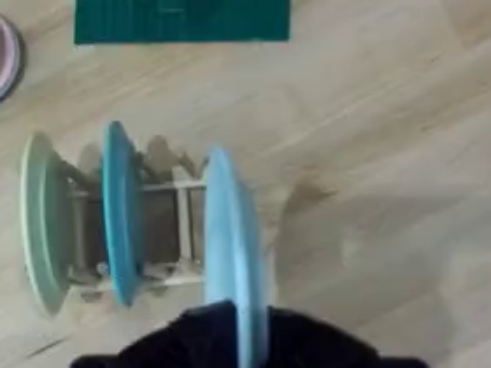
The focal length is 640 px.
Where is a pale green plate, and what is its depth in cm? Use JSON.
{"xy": [42, 221], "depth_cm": 35.9}
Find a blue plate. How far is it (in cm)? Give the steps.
Position in the image: (118, 212)
Endpoints: (122, 127), (122, 302)
Apparent size = 302 - 127 = 175 px
Physical size ~ 10.2 cm
Depth = focal length * physical size / apparent size = 640 * 10.2 / 175 = 37.3 cm
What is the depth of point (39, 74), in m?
0.48
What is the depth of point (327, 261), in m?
0.45
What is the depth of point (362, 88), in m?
0.46
